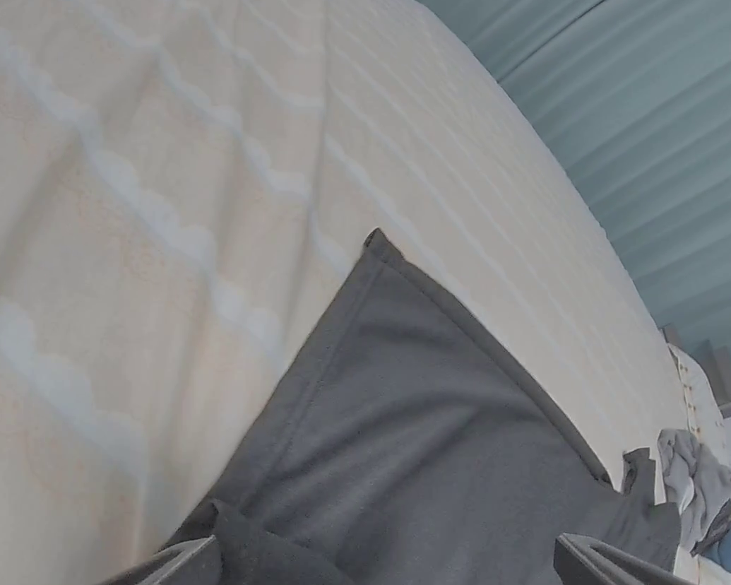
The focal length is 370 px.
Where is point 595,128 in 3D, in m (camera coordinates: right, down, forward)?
(0.829, -0.643, 1.193)

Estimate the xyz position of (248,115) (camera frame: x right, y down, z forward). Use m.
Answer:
(-0.073, -0.113, 0.223)

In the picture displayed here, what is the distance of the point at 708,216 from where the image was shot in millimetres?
1119

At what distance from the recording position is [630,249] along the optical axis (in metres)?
1.333

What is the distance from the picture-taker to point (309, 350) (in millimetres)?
168

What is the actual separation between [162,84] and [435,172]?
0.248 m

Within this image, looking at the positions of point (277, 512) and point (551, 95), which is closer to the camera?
point (277, 512)

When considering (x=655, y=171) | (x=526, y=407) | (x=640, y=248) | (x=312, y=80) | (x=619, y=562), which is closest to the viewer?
(x=619, y=562)

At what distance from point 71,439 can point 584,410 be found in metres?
0.420

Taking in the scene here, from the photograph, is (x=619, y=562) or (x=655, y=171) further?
(x=655, y=171)

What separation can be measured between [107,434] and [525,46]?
157.1cm

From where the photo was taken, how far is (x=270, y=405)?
0.142 metres

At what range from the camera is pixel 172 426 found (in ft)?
0.382

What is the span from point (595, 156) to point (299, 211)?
145.3 cm

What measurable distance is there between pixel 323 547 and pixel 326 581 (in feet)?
0.043

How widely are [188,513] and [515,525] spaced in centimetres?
19.1

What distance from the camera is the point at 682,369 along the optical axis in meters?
1.072

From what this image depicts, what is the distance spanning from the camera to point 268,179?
0.676 ft

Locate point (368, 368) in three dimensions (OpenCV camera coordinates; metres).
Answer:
(0.001, 0.037, 0.178)

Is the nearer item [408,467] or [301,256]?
[408,467]

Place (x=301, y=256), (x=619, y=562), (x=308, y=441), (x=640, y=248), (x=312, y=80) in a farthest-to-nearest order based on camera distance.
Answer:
(x=640, y=248) > (x=312, y=80) > (x=301, y=256) > (x=308, y=441) > (x=619, y=562)

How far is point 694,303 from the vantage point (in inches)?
51.45

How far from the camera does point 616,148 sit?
118.8 cm
